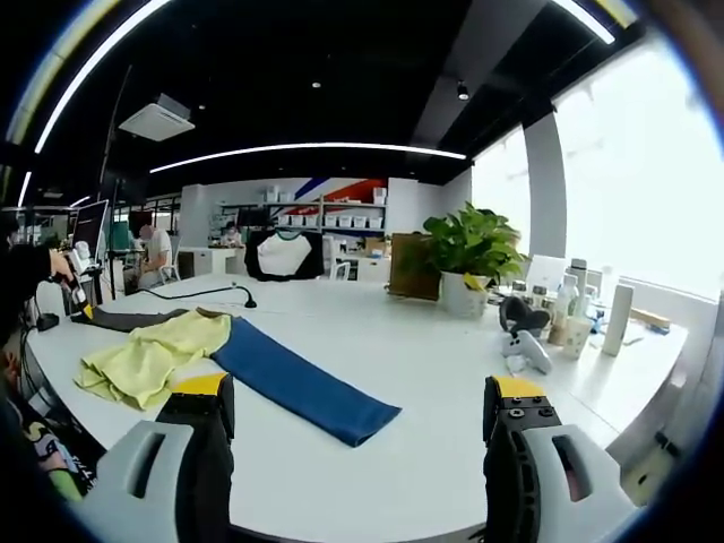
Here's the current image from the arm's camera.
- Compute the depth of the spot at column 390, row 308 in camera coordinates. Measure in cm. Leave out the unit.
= 76
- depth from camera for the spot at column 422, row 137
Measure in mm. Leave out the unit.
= 3405
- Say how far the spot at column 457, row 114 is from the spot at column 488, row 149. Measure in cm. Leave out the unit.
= 97
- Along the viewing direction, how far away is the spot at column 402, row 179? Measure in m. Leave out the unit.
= 5.20
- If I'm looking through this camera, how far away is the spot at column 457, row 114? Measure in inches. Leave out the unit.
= 99
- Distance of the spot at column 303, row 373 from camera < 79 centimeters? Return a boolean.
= True
